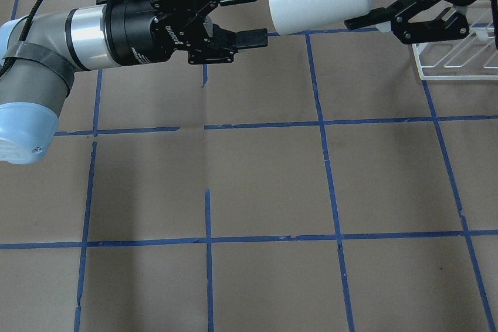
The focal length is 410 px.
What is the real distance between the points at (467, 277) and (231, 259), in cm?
42.2
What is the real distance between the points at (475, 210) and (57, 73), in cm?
78.7
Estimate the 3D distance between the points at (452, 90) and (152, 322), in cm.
78.4
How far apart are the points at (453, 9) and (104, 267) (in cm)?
67.8
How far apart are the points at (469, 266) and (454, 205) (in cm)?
11.3
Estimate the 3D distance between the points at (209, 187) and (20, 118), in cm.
47.5
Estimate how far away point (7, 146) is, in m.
0.428
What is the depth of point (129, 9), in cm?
45.5
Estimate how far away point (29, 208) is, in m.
0.831
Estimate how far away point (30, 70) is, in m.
0.448
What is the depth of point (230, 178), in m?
0.833
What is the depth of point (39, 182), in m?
0.855
